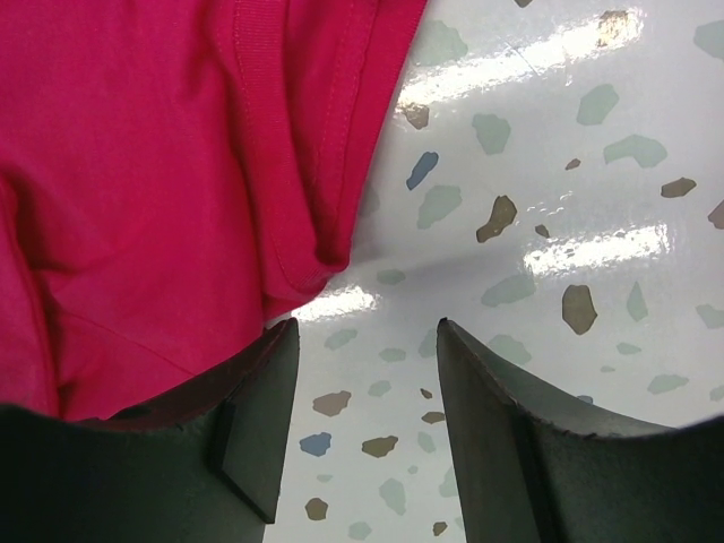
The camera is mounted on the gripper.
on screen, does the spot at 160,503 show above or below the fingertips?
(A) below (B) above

A

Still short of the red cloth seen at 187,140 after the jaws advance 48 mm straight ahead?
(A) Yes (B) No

A

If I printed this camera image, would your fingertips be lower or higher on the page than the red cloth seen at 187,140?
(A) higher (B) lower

B

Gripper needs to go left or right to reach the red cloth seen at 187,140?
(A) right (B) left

B

